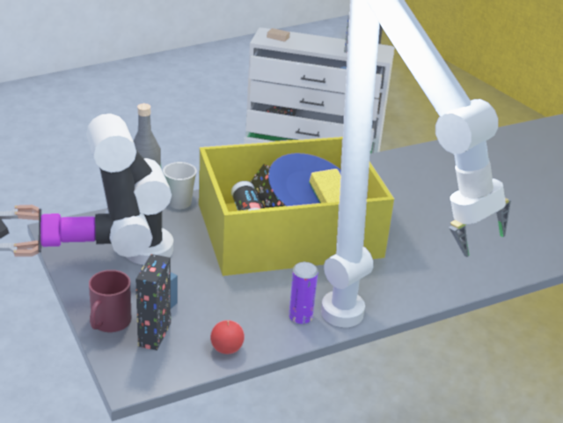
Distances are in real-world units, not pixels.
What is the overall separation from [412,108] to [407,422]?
7.275 feet

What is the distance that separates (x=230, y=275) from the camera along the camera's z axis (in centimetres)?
204.9

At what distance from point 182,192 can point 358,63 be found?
2.461ft

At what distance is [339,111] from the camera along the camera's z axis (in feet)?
12.262

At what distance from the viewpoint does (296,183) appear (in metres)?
2.150

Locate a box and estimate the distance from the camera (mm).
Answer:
[153,301], 1755 mm

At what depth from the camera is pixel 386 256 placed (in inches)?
84.60

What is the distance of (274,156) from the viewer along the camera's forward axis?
2.247m

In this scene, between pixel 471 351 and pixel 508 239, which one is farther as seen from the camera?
pixel 471 351

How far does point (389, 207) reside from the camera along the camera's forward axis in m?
2.060

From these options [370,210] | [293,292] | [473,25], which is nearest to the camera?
[293,292]

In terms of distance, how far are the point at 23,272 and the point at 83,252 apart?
1.353m

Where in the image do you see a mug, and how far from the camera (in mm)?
[110, 306], 1823 mm

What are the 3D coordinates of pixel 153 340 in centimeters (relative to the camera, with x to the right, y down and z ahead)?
(-26.1, 26.3, 181.2)

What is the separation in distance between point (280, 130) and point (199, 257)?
69.35 inches

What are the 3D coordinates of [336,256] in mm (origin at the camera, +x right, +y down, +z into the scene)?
(115, 93, 1862)

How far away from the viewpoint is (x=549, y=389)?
9.841ft

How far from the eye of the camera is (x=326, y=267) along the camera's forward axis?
1.879m
